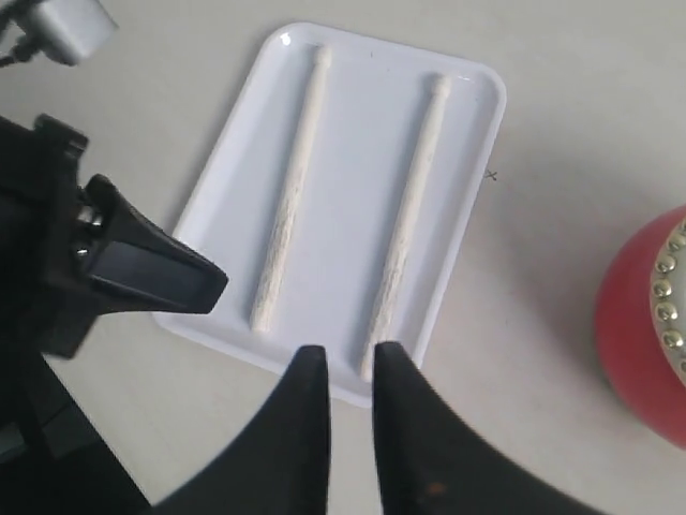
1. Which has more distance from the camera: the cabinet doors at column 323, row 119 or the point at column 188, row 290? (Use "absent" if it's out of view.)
absent
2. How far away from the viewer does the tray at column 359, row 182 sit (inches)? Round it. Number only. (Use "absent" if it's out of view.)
16
